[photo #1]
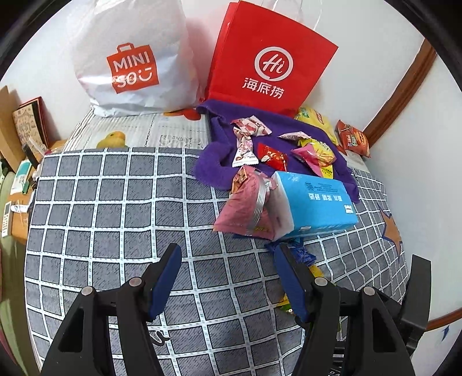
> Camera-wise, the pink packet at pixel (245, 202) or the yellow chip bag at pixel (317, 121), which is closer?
the pink packet
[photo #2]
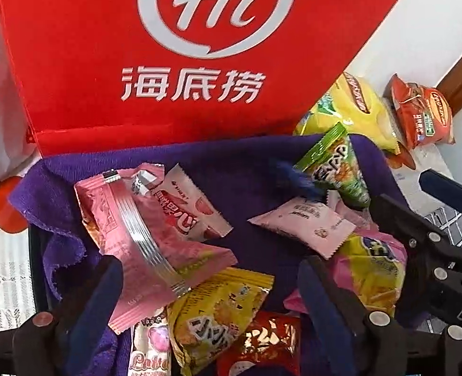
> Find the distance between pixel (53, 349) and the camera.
6.0 cm
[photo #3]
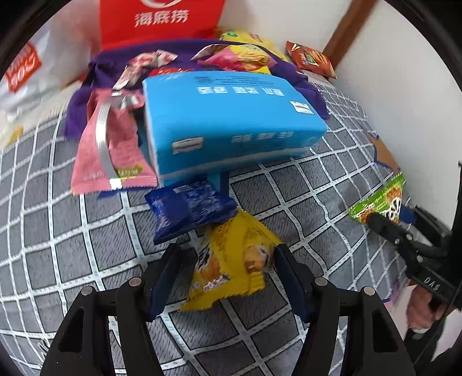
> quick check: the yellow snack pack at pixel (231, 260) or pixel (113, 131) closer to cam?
the yellow snack pack at pixel (231, 260)
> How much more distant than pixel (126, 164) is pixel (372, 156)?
13.5 cm
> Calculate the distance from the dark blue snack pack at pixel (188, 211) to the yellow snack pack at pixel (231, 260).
3.6 cm
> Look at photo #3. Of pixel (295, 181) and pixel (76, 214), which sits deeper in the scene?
pixel (295, 181)
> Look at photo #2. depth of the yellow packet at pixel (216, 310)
15.2 cm
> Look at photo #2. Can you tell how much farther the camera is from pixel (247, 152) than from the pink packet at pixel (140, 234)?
11.3 cm
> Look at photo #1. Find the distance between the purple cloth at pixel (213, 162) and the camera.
23.6 cm
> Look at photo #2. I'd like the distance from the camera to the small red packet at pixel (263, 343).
17.3 cm
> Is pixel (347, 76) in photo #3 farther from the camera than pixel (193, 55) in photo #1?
yes
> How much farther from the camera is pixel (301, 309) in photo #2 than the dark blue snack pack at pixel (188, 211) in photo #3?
9.2 cm
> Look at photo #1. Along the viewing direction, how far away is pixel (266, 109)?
37.9 cm
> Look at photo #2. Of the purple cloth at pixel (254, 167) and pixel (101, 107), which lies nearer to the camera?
pixel (101, 107)
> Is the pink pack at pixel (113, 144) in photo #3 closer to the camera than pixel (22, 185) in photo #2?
yes
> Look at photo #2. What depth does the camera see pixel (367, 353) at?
6.5 cm
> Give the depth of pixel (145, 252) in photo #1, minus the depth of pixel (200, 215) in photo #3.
8.7 cm
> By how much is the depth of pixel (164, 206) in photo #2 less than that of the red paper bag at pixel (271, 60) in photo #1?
7.3 cm
